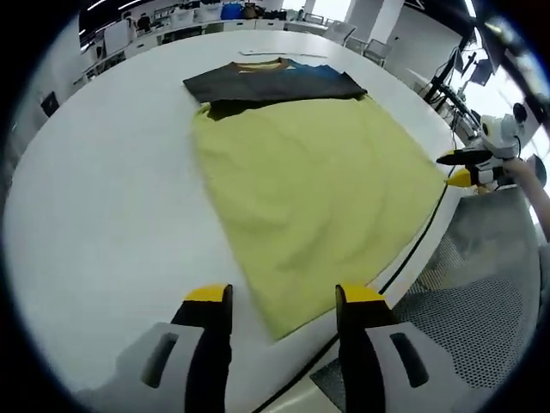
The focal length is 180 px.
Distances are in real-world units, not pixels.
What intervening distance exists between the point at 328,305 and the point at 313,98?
288mm

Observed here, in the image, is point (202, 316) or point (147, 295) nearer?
point (202, 316)

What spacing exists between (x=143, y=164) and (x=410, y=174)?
0.348m

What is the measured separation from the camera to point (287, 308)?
0.118 m

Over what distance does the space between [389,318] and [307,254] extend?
85mm

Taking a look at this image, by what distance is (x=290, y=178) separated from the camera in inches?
6.70

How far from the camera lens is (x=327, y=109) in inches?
9.68

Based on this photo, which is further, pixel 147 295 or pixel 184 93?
pixel 184 93

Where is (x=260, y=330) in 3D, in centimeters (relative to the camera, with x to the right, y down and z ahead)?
(-1.6, 8.8, 10.8)

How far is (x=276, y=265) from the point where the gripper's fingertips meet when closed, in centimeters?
1.1

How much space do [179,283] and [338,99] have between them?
34.8cm

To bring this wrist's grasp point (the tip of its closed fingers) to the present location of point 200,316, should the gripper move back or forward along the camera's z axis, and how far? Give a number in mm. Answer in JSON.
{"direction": "back", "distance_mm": 55}

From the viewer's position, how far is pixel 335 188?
174 mm

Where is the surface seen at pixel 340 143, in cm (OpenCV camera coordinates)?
(7.3, -8.1, 21.0)

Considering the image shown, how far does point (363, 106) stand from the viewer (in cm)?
28.2

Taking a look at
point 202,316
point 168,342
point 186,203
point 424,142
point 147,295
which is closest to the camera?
point 168,342

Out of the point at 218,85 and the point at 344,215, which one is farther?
the point at 218,85

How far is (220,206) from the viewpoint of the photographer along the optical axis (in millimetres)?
145

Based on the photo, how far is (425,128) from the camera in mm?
331

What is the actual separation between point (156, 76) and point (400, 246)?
55.9 centimetres

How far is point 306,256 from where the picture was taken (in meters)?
0.138

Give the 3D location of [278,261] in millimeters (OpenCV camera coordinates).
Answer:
(-4, 40, 133)

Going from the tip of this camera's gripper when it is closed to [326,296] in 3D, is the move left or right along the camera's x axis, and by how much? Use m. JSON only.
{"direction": "right", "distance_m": 0.037}

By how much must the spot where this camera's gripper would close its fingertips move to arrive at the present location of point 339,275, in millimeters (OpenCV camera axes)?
(48, 4, 11)

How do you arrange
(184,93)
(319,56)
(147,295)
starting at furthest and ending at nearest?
(319,56) > (184,93) > (147,295)

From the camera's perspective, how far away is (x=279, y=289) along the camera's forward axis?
0.405 feet

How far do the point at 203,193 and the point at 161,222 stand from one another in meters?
0.047
